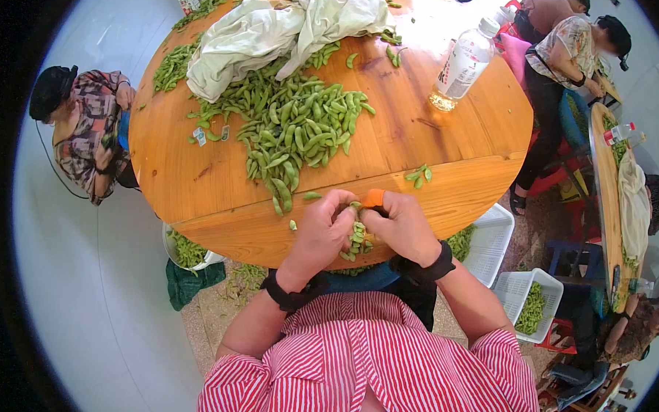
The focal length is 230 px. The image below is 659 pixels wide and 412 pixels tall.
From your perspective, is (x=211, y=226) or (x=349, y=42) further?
(x=349, y=42)

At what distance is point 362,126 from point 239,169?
0.779 feet

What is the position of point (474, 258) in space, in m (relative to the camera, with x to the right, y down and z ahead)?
(0.720, 0.269, 0.941)

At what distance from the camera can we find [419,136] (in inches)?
14.93

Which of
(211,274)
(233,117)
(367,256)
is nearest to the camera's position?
(367,256)

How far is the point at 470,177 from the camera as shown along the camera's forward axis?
1.183 ft

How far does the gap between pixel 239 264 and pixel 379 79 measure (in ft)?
3.62

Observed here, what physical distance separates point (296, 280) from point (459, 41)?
1.395 ft

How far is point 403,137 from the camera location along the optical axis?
0.38 m

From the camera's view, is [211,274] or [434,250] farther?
[211,274]

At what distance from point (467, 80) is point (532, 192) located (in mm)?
1316

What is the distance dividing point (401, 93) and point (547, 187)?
1.42 meters

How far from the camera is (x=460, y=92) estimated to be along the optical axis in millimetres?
312

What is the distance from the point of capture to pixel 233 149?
0.40 metres

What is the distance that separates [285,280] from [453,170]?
33.6cm

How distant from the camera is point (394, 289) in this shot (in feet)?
1.61

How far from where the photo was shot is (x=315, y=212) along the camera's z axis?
0.28m

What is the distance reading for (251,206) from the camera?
0.38m

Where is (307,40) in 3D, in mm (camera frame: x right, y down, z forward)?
(-49, -297, 326)

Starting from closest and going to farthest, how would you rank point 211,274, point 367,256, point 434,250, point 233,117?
point 434,250 < point 367,256 < point 233,117 < point 211,274

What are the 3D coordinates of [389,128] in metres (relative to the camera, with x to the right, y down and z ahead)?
(0.108, -0.142, 0.386)

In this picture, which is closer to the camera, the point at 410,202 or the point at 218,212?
the point at 410,202

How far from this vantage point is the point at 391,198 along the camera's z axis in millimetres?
283
